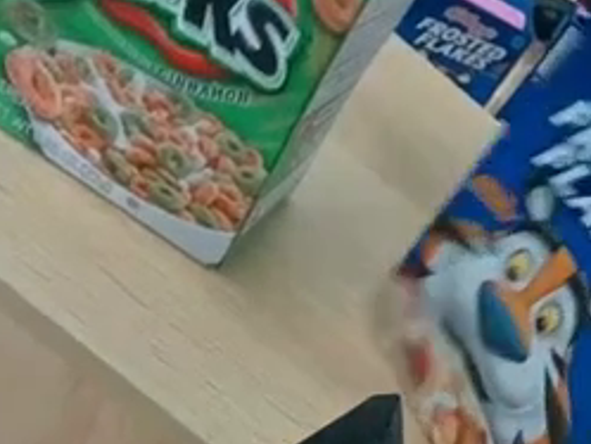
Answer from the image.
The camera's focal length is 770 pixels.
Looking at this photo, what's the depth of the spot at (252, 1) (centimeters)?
Its depth is about 16.3 cm.
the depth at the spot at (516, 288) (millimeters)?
Its depth is about 170 mm.
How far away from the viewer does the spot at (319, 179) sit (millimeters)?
The depth is 258 mm.
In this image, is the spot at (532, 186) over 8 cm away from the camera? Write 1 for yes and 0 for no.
1
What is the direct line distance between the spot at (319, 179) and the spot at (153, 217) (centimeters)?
It's about 6.3 cm.
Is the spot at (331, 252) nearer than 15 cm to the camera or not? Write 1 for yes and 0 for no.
0
